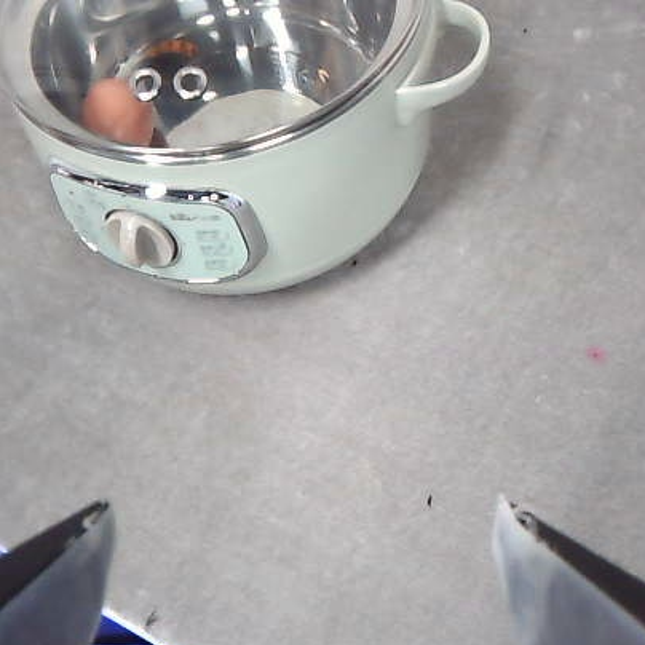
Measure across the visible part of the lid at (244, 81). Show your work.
Physical size ≈ 19.2 cm
Edges: (3, 81), (377, 81)
Size in pixels = 377 − 3 = 374 px
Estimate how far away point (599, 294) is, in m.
0.437
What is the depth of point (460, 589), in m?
0.372
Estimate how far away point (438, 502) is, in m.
0.393
